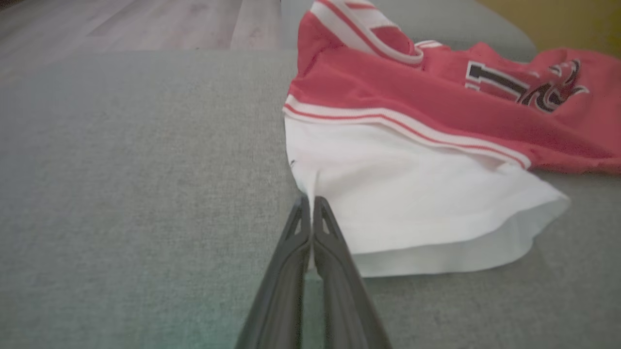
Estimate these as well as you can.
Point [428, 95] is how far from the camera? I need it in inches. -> 6.1 inches
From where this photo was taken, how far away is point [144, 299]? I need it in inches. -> 3.7 inches
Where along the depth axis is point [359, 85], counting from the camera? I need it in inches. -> 6.4 inches
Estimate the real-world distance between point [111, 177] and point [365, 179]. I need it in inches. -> 5.6 inches
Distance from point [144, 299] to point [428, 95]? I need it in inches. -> 7.4 inches
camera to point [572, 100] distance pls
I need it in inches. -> 6.9 inches
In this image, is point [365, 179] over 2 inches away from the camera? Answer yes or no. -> Yes
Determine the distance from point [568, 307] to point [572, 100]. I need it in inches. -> 6.7 inches
